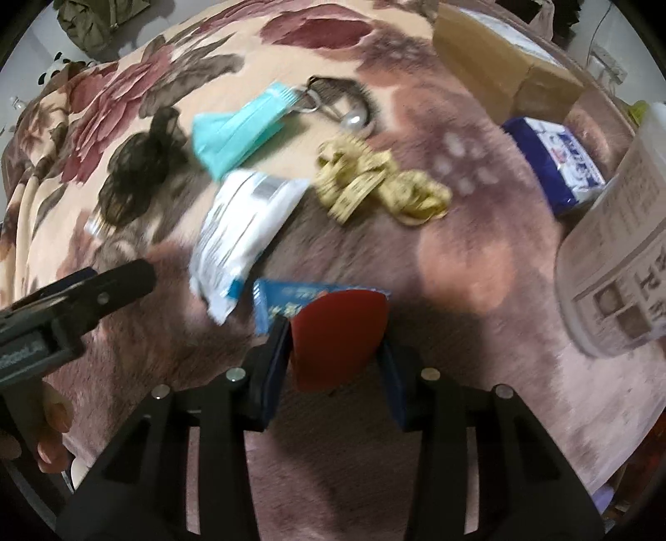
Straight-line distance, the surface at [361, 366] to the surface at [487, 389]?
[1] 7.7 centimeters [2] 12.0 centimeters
[1]
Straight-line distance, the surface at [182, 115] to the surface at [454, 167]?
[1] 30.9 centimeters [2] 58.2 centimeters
[1]
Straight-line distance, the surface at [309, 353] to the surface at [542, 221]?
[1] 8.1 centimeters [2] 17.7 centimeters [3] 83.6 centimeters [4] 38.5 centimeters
[2]
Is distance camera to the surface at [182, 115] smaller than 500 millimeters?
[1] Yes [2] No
[1]
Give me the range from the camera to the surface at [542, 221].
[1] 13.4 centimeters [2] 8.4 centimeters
[1]
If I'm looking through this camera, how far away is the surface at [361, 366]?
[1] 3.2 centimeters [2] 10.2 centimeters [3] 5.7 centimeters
[2]
